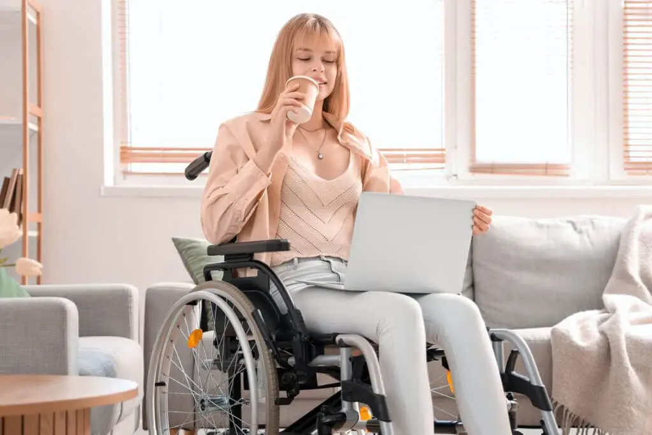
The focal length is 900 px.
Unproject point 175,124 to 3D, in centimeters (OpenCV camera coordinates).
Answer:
(-66, -41, 392)

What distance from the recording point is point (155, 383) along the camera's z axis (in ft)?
6.70

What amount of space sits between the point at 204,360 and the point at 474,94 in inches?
84.3

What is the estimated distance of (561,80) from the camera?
393 centimetres

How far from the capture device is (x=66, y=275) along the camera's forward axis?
373 centimetres

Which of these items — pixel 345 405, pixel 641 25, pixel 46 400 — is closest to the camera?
pixel 46 400

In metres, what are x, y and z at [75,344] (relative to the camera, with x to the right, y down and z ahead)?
(-0.58, 0.29, 2.06)

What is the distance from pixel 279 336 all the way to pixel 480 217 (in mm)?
524

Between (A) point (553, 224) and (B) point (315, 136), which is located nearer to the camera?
(B) point (315, 136)

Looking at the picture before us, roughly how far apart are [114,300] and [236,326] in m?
1.11

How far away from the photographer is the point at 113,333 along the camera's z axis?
2.79m

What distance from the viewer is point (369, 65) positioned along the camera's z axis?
3.96 metres

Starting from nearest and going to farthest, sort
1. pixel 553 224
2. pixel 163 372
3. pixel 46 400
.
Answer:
pixel 46 400, pixel 163 372, pixel 553 224

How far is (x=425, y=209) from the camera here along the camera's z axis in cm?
180

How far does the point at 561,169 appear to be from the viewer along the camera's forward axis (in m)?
3.90

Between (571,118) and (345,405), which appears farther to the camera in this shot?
(571,118)

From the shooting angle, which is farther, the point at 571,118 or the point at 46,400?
the point at 571,118

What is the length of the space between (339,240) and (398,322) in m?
0.41

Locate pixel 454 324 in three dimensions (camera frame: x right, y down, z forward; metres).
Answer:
(0.26, 0.21, 1.78)

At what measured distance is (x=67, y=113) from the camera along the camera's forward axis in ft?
12.2

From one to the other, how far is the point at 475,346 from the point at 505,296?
143 centimetres

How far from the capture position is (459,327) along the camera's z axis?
1771 millimetres

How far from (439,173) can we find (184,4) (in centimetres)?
134
